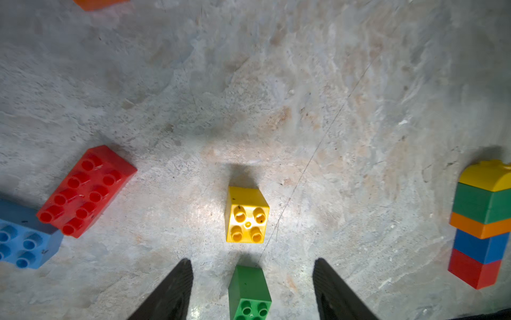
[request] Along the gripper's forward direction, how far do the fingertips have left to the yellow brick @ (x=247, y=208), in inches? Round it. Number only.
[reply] 2
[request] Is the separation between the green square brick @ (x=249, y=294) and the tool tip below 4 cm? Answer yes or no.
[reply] no
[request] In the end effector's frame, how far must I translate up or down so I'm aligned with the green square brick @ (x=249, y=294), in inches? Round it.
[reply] down 4
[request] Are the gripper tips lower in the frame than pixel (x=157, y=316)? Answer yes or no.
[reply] no
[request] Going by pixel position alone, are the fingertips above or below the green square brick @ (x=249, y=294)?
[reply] above
